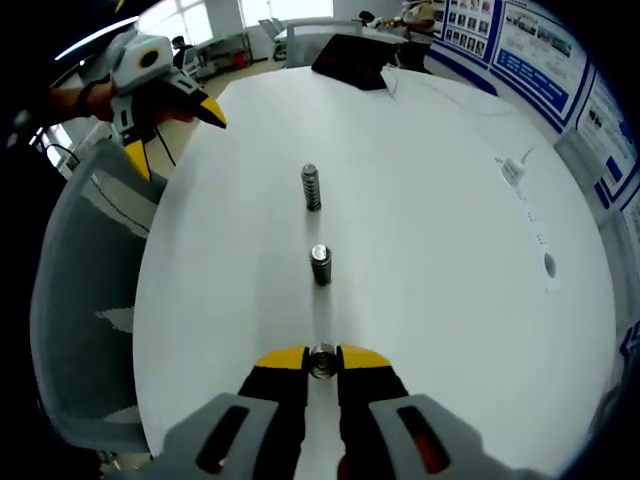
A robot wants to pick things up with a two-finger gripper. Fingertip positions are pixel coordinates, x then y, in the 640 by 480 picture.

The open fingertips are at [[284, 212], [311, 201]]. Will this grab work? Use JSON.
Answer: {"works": false, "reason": "finger_hits_object"}

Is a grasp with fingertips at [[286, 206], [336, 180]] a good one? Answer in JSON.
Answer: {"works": true}

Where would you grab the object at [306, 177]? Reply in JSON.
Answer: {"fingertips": [[293, 193], [329, 189]]}

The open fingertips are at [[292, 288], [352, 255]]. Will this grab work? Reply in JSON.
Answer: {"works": true}

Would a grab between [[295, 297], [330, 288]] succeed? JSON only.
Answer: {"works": false, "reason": "slips"}

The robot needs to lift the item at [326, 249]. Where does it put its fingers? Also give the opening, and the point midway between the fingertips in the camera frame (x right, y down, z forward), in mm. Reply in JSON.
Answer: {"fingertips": [[298, 272], [343, 266]], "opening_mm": 36, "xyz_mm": [-2, 17, 166]}

